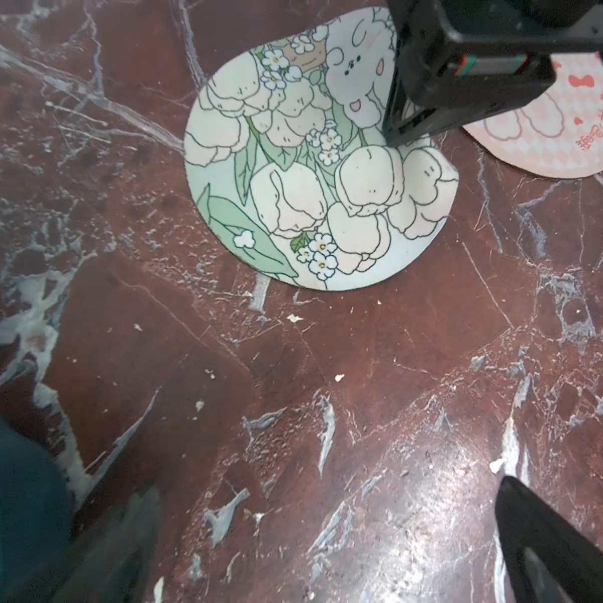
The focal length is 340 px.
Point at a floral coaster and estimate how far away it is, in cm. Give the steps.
Pixel: (327, 208)
Opposite edges: (265, 45), (368, 285)
Size in pixels = √((368 − 265)² + (285 − 45)²) = 261 px
Actual size ≈ 17.8 cm
Distance = focal length × actual size ÷ size in pixels = 340 × 17.8 ÷ 261 = 23.2 cm
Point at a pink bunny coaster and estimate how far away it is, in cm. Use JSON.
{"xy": [565, 136], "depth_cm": 26.3}
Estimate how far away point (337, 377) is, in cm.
19.1
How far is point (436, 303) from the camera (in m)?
0.21
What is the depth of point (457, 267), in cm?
22.1
